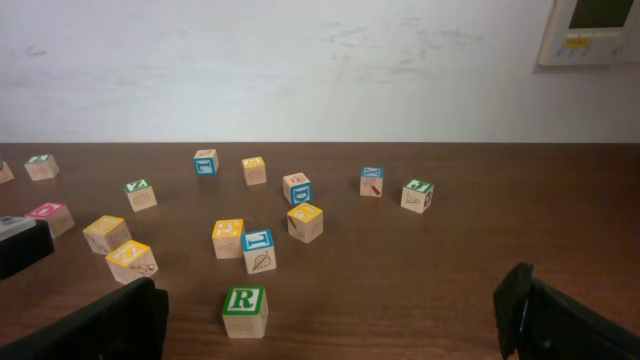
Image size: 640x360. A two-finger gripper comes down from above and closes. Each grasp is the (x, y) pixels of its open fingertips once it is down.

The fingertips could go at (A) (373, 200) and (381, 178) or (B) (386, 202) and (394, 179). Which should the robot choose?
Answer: A

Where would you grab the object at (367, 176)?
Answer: [[352, 184], [391, 191]]

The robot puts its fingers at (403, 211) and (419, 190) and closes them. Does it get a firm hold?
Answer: Yes

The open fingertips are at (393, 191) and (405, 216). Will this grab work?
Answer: No

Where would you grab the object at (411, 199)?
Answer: [[394, 197], [438, 204]]

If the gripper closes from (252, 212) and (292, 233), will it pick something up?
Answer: No

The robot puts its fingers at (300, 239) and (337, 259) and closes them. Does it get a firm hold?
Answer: No

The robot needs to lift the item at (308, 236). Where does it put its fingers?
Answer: [[284, 219], [328, 241]]

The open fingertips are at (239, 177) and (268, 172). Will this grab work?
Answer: Yes

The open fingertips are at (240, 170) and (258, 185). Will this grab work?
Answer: Yes

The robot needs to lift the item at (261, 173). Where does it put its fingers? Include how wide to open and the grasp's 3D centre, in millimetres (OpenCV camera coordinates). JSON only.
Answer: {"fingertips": [[230, 183], [277, 169]], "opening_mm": 79, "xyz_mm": [-96, -4, 502]}

